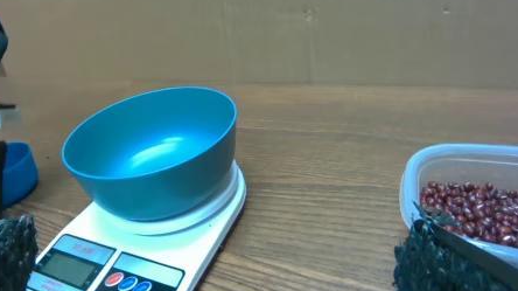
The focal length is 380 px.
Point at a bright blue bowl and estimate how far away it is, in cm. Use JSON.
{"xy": [149, 152], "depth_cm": 43.0}
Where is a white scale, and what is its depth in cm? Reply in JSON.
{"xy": [118, 264], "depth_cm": 31.7}
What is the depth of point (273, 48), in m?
0.646
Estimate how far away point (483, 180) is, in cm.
29.7
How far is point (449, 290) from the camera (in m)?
0.079
